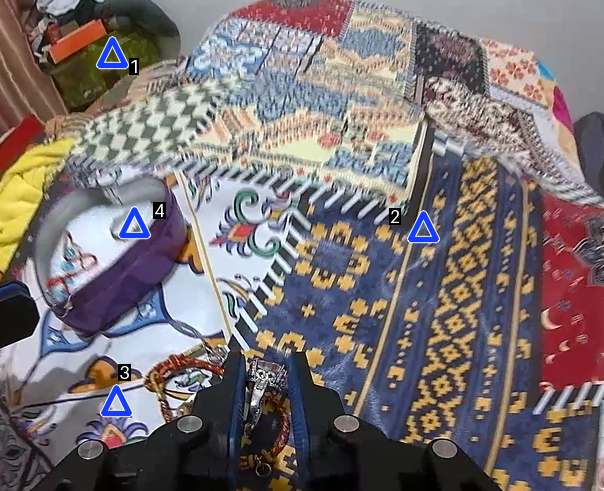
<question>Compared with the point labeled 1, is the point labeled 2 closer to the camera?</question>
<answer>Yes</answer>
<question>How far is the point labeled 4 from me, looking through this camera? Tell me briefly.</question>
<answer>6.6 inches from the camera.</answer>
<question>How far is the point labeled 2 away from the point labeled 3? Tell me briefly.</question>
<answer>Looks like 7.3 inches.</answer>
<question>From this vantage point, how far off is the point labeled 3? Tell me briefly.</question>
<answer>Approximately 4.8 inches.</answer>
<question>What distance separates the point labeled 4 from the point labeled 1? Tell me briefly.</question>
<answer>About 59.7 inches.</answer>
